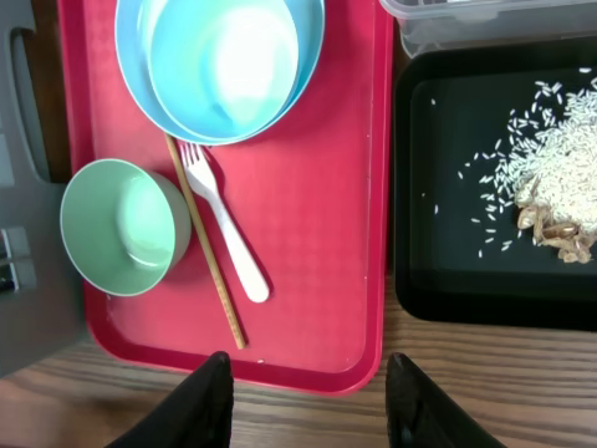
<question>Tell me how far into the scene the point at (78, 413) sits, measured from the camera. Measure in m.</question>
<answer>Approximately 0.460 m</answer>
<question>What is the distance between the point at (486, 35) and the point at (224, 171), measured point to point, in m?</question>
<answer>Approximately 0.228 m</answer>
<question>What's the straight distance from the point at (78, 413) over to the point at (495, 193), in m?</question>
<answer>Approximately 0.490 m</answer>
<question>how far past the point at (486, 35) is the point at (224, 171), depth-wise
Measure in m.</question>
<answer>Approximately 0.099 m</answer>
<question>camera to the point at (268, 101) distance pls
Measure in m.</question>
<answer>Approximately 0.332 m</answer>
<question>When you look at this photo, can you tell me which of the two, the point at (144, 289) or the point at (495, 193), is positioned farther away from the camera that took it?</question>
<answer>The point at (144, 289)</answer>
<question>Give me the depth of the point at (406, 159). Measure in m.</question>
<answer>Approximately 0.309 m</answer>
